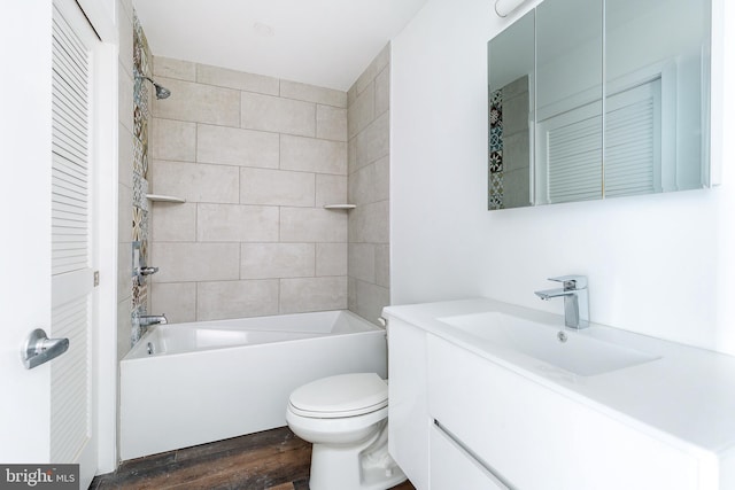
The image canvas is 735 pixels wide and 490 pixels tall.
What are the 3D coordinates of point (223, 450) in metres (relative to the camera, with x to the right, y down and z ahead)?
(-0.80, 1.14, 1.87)

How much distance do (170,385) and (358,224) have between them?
1.74m

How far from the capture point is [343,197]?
3188mm

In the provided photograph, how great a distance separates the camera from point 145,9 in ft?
6.75

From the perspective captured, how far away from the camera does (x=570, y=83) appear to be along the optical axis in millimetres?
1127

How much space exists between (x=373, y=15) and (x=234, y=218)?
1812 mm

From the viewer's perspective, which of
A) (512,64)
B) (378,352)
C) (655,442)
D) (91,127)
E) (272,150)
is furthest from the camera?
(272,150)

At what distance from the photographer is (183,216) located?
105 inches

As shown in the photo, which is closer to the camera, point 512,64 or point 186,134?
point 512,64

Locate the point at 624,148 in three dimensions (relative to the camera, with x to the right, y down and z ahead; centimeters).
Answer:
(74, -28, 98)

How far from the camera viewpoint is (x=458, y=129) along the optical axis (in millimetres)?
1699

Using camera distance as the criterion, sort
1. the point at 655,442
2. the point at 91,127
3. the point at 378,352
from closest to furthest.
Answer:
the point at 655,442 < the point at 91,127 < the point at 378,352

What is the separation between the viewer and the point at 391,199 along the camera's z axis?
7.82 ft

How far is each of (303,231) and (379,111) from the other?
1213 millimetres

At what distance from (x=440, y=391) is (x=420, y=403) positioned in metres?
0.16

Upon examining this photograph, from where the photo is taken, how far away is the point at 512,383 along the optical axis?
77cm

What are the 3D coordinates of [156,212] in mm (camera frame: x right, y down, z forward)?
(-1618, -247, 2596)

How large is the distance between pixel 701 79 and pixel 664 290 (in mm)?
538

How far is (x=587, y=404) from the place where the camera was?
23.6 inches

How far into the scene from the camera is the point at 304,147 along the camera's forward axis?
120 inches

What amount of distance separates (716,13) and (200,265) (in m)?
2.98

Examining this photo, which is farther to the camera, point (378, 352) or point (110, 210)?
point (378, 352)
